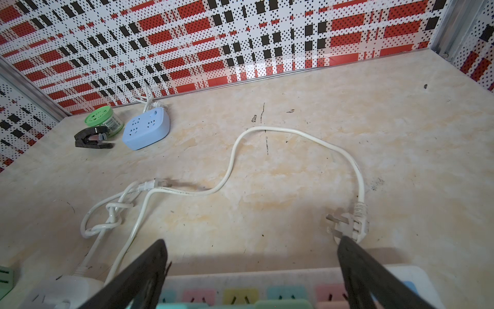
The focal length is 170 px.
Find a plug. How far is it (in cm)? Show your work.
Pixel: (350, 224)
Edges: (332, 233), (366, 219)
Size in the image = sqrt((366 - 332)^2 + (233 - 219)^2) = 37 px
Actual size: about 3.8 cm
Distance = focal length * actual size / size in the image = 170 * 3.8 / 37 = 17.5 cm
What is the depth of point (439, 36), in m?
0.382
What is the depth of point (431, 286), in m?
0.136
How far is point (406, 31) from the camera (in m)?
0.393
